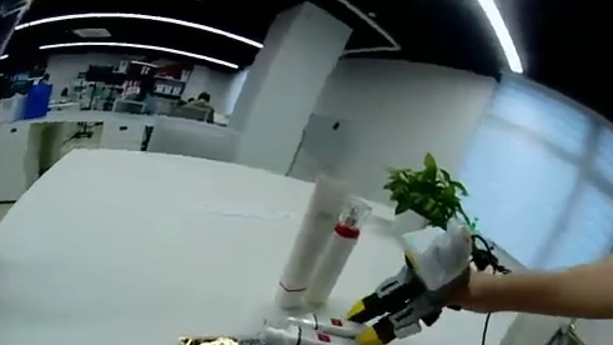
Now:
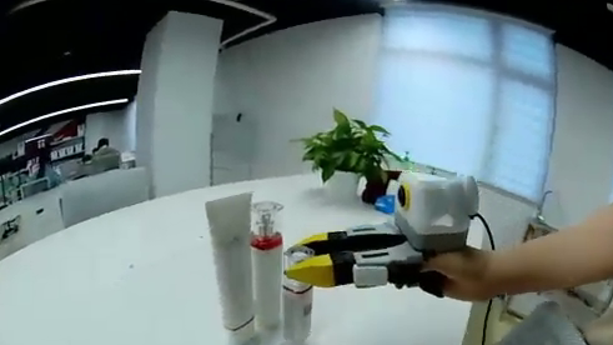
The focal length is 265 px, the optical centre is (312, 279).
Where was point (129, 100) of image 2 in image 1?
[239, 68]
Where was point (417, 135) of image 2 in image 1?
[491, 206]
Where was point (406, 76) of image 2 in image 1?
[500, 147]
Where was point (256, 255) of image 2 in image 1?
[334, 239]
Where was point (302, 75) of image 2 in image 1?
[407, 110]
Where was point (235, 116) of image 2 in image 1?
[332, 124]
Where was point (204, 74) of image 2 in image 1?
[318, 73]
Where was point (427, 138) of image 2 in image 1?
[499, 212]
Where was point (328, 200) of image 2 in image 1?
[391, 232]
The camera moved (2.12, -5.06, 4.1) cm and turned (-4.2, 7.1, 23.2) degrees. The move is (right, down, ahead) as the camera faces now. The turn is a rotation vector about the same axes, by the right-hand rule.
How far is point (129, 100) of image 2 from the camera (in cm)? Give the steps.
In image 1: (239, 68)
Lens distortion: too large to triangulate
Depth ~ 373.3 cm
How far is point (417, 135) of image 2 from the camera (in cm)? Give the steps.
In image 1: (491, 206)
Lens distortion: too large to triangulate
Depth ~ 187.6 cm
